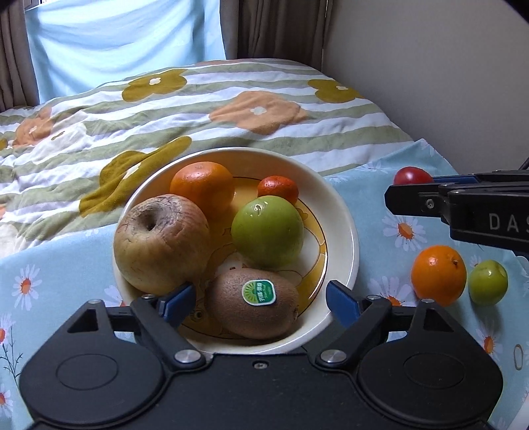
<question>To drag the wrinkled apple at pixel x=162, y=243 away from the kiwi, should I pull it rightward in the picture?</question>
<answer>no</answer>
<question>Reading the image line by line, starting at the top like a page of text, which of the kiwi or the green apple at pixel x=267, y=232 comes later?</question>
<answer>the kiwi</answer>
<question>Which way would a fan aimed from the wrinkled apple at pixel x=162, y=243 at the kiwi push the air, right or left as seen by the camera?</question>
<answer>right</answer>
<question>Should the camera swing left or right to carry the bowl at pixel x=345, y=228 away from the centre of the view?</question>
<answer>left</answer>
